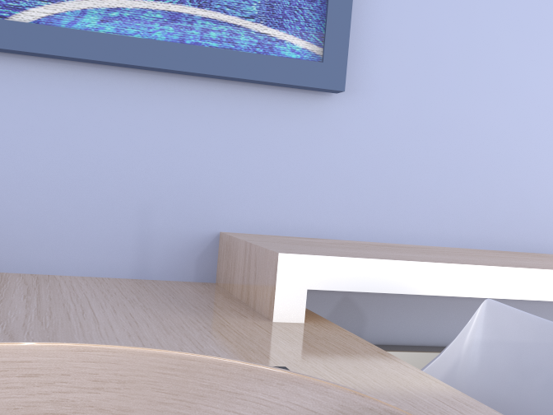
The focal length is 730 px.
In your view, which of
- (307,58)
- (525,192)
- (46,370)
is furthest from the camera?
(525,192)

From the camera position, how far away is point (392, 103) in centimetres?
184

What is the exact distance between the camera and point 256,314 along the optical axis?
135 centimetres

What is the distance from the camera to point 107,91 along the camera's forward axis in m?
1.63

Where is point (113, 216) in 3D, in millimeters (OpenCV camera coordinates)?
(-370, 20, 1645)

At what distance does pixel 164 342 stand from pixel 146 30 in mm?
800

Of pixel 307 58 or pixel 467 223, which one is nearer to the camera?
pixel 307 58

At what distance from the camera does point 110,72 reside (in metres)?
1.63

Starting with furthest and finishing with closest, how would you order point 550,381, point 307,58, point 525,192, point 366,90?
1. point 525,192
2. point 366,90
3. point 307,58
4. point 550,381

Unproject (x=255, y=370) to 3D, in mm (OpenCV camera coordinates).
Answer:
(-18, 136, 612)

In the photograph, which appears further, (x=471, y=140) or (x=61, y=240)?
(x=471, y=140)

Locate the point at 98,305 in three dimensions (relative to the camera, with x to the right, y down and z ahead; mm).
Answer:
(-317, 175, 1284)

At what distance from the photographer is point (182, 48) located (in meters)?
1.60

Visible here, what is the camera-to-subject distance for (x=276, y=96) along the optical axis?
1746 mm

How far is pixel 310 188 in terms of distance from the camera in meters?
1.78

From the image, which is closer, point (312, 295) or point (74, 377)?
point (74, 377)

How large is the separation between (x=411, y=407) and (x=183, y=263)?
945 millimetres

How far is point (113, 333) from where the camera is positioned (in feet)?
3.50

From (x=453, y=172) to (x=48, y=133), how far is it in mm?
1007

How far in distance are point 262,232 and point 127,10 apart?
0.59 m

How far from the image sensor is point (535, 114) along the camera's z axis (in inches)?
77.2

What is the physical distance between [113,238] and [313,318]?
0.54 m

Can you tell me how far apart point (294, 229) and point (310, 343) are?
0.66m
